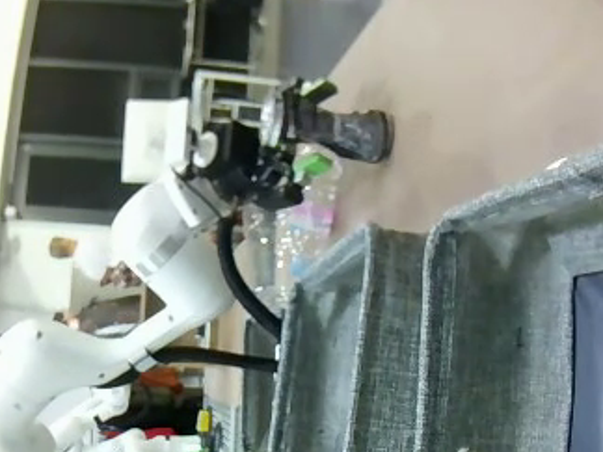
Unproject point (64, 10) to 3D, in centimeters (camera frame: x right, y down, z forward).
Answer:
(-221.5, -213.1, 606.6)

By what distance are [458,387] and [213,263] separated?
0.476 metres

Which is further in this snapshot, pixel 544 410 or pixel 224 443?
pixel 224 443

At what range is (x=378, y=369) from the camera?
42.9 centimetres

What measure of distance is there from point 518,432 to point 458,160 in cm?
24.2

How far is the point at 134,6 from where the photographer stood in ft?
20.324

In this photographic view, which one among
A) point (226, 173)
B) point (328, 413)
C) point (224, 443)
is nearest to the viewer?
point (328, 413)

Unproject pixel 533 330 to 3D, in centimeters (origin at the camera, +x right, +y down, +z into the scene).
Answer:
(14.1, 6.0, 39.2)

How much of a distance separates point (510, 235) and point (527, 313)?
0.168 feet

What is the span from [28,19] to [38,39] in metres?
0.267

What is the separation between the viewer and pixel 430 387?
1.227 ft

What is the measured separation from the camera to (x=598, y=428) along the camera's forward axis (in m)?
0.330

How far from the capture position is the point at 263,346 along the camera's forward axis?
1005 mm

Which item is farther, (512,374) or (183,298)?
(183,298)

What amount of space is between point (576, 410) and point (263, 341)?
0.689m

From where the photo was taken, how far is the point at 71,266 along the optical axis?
5694 mm

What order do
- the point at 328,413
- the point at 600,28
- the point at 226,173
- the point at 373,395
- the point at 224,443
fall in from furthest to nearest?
1. the point at 224,443
2. the point at 226,173
3. the point at 328,413
4. the point at 373,395
5. the point at 600,28

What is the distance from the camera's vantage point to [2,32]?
220.72 inches

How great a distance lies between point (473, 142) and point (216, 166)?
330 millimetres

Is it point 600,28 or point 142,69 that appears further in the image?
point 142,69

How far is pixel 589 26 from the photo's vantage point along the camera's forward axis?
0.378 m

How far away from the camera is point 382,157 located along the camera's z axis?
72.5cm

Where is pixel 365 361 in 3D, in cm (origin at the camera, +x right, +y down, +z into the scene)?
(4.2, 8.6, 42.9)
